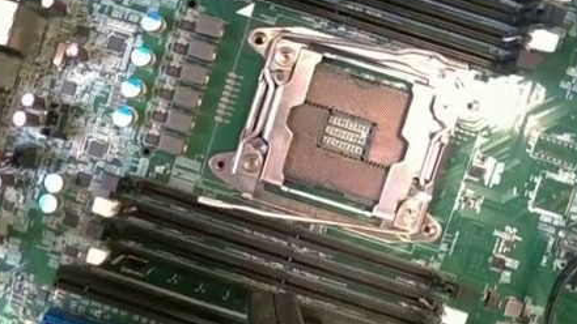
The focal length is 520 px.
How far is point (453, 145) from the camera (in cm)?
21.7
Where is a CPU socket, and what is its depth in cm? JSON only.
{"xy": [351, 124], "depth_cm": 21.9}
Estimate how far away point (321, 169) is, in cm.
21.9
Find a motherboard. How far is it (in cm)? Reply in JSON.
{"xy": [275, 89], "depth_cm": 21.7}
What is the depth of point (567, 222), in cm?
21.7
